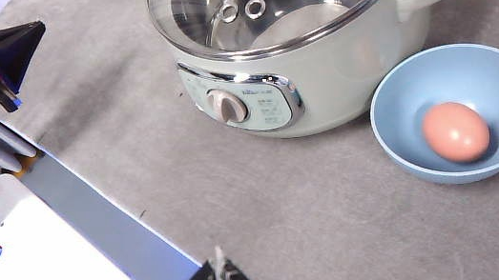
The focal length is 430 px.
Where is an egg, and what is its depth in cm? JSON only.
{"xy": [457, 130], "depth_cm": 34.1}
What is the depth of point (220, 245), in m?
0.415
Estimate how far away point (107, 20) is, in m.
0.637
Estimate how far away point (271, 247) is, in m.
0.394
